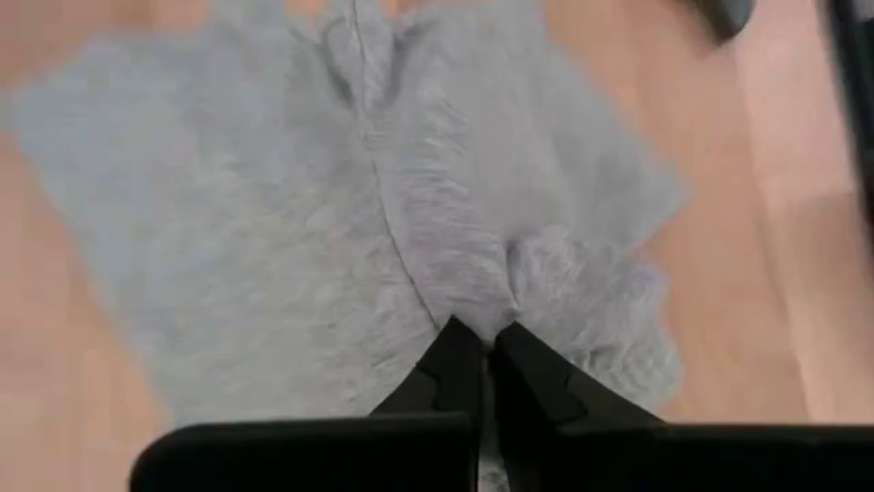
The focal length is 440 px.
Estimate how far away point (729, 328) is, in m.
0.17
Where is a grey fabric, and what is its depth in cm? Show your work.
Position in the image: (314, 205)
Edge pixels: (65, 217), (679, 198)
Apparent size = √((679 - 65)² + (217 - 198)²) = 614 px
Actual size ≈ 22.3 cm
Distance = focal length · actual size / apparent size = 440 · 22.3 / 614 = 16.0 cm
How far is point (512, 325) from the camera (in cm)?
9.6
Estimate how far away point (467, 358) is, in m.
0.08
